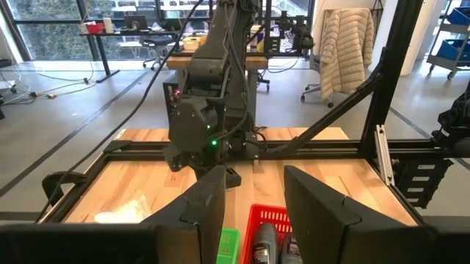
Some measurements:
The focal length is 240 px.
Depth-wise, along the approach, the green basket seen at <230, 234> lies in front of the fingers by 0.219 m.
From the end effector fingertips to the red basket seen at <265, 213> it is 0.363 m.
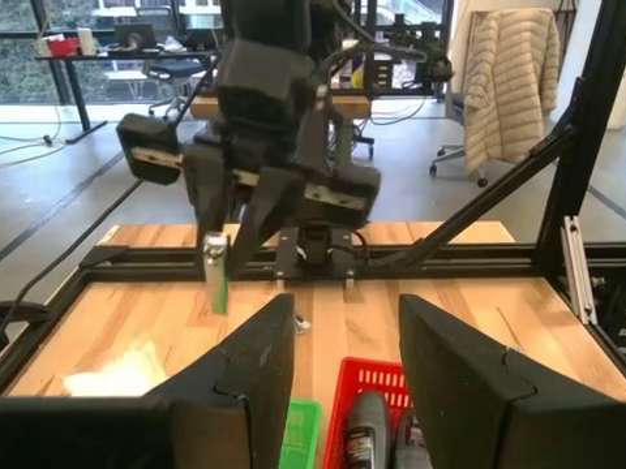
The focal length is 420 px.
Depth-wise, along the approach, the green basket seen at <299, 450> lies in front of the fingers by 0.182 m.
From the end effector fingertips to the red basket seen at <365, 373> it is 0.361 m.
